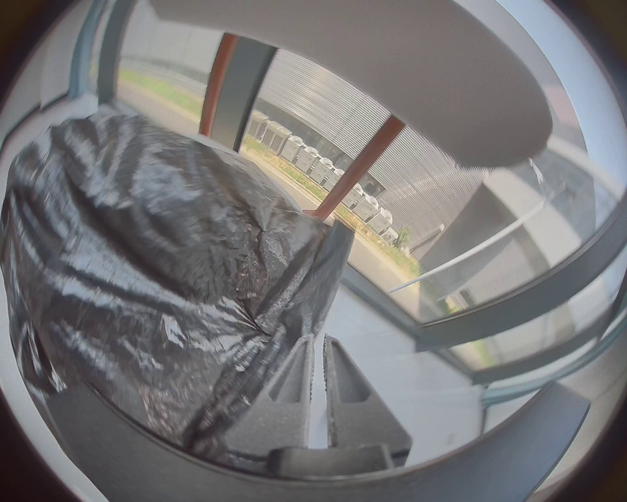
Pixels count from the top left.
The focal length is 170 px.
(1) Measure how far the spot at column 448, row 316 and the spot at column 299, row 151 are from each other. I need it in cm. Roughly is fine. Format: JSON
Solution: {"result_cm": 111}
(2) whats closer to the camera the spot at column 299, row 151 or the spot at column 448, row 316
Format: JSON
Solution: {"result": "spot at column 299, row 151"}
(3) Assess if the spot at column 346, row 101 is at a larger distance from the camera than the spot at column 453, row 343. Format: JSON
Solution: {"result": false}
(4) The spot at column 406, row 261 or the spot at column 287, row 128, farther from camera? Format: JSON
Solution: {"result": "spot at column 406, row 261"}
